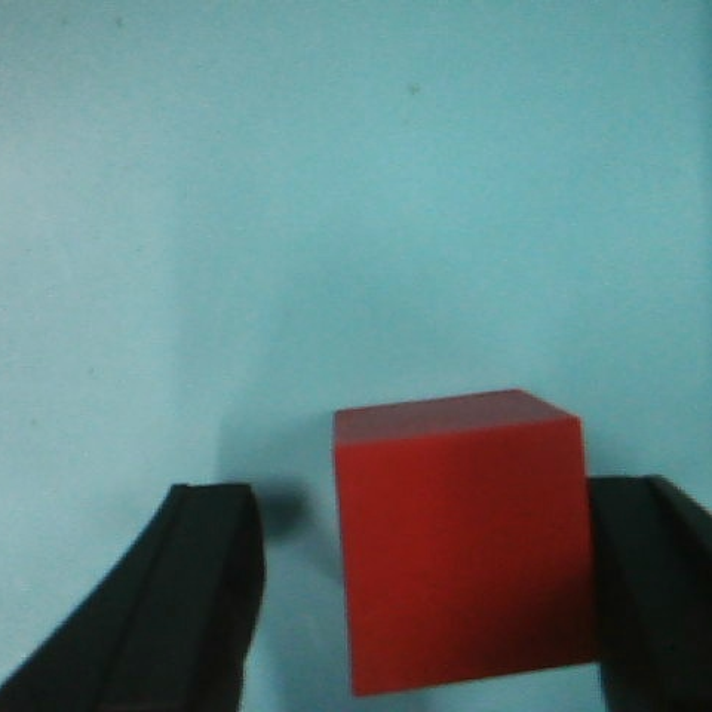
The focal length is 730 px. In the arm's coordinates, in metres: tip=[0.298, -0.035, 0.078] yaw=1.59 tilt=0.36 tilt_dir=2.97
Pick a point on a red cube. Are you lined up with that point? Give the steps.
Red cube: at (463, 490)
Where the gripper would land: (413, 513)
Error right in the picture ≈ 0.005 m
Error up in the picture ≈ 0.008 m
Picture right, in the arm's axes = (cos(yaw), sin(yaw)) = (cos(1.59), sin(1.59)) = (-0.019, 1.000)
Picture up, in the arm's axes = (-sin(yaw), cos(yaw)) = (-1.000, -0.019)
Move = error right * picture right + error up * picture up = 0.005 * (-0.019, 1.000) + 0.008 * (-1.000, -0.019) = (-0.008, 0.005) m
New position = tip + move = (0.298, -0.035) + (-0.008, 0.005) = (0.290, -0.030) m
Distance to move = sqrt((-0.008)^2 + 0.005^2) = 0.009 m
Lined up (within 0.02 m)? 0.009 < 0.02, so yes
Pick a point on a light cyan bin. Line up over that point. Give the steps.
Light cyan bin: at (245, 218)
Where the gripper would land: (413, 513)
Error right in the picture ≈ -0.030 m
Error up in the picture ≈ 0.050 m
Picture right, in the arm's axes = (cos(yaw), sin(yaw)) = (cos(1.59), sin(1.59)) = (-0.019, 1.000)
Picture up, in the arm's axes = (-sin(yaw), cos(yaw)) = (-1.000, -0.019)
Move = error right * picture right + error up * picture up = -0.030 * (-0.019, 1.000) + 0.050 * (-1.000, -0.019) = (-0.049, -0.031) m
New position = tip + move = (0.298, -0.035) + (-0.049, -0.031) = (0.249, -0.066) m
Distance to move = sqrt((-0.049)^2 + (-0.031)^2) = 0.058 m
Lined up to begin with (within 0.02 m)? 0.058 >= 0.02, so no
